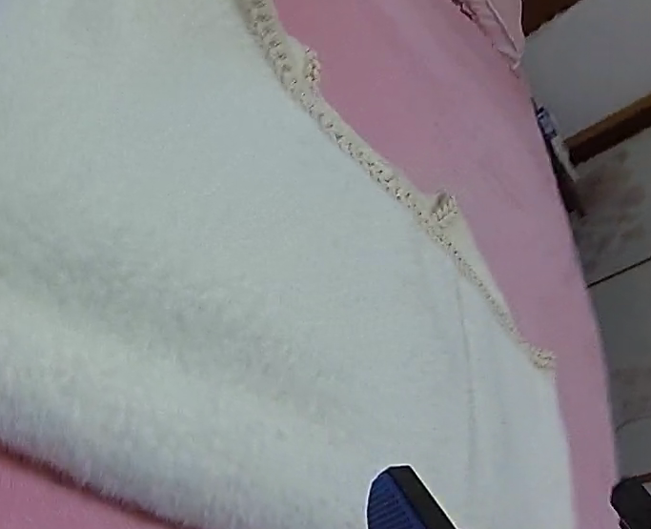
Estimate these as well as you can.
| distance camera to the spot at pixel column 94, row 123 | 20 centimetres |
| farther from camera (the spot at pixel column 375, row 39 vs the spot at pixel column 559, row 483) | the spot at pixel column 375, row 39 |
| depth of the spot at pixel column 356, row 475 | 25 centimetres |
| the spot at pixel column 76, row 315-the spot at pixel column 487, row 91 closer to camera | the spot at pixel column 76, row 315 |
